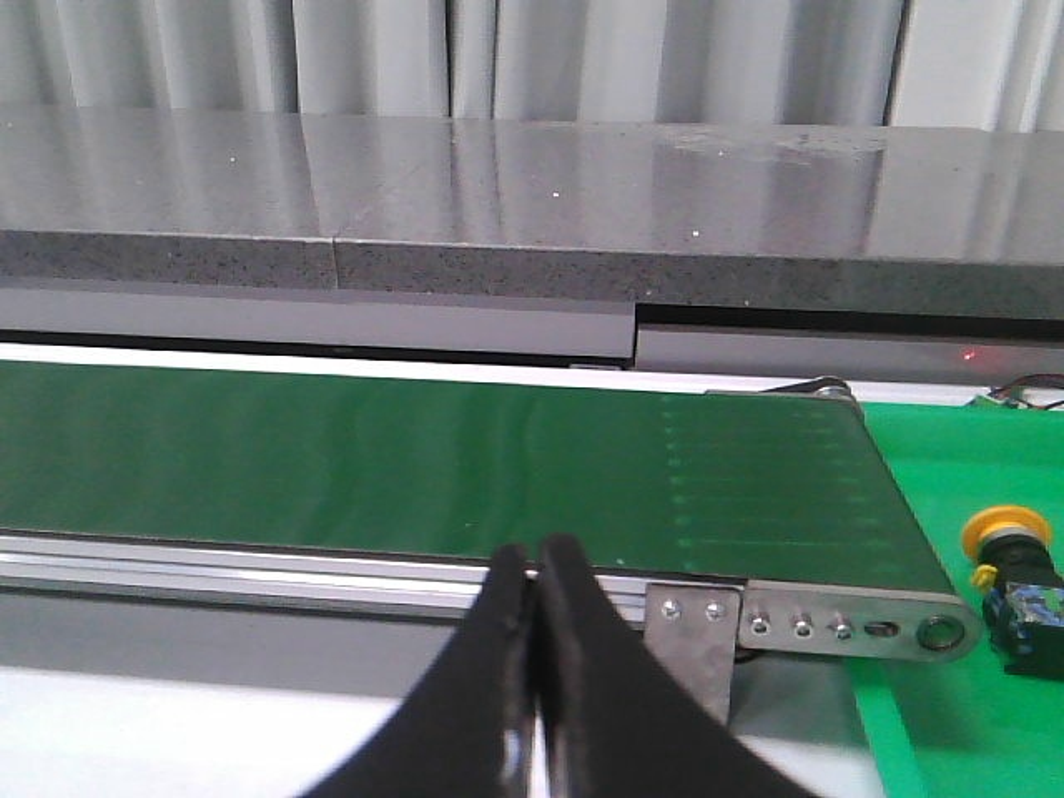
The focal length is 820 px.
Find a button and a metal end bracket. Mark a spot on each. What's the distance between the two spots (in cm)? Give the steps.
Button: at (1014, 571), depth: about 36.2 cm
Metal end bracket: at (832, 620), depth: about 29.0 cm
Gap across the image: about 10.7 cm
Depth gap = 36.2 - 29.0 = 7.2 cm
Straight-line distance = sqrt(gap across the image^2 + depth gap^2) = sqrt(10.7^2 + 7.2^2) = 12.9 cm
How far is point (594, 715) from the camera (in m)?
0.072
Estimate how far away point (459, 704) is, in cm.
7.4
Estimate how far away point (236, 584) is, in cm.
31.6
